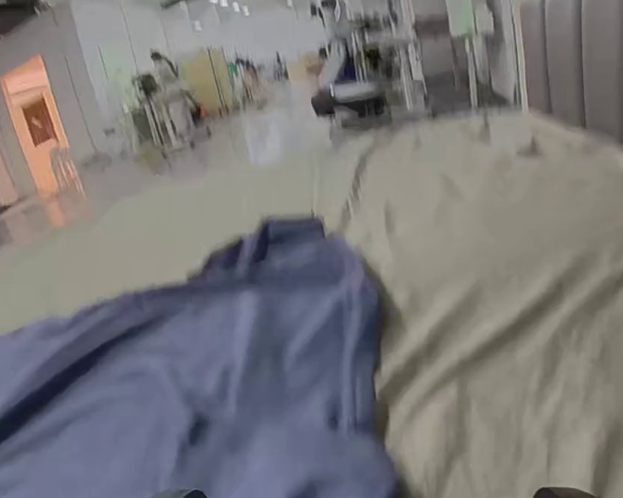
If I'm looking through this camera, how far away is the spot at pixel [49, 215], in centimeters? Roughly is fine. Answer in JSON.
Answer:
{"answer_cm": 453}
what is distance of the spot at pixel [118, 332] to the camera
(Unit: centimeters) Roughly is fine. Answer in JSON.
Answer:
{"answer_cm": 49}
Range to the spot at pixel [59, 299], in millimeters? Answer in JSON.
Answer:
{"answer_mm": 673}
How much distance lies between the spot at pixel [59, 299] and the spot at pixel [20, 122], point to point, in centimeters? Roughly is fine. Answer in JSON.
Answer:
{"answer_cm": 778}
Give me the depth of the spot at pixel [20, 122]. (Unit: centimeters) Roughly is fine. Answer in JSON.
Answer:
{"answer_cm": 636}
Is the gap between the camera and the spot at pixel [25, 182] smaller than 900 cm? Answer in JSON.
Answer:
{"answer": true}
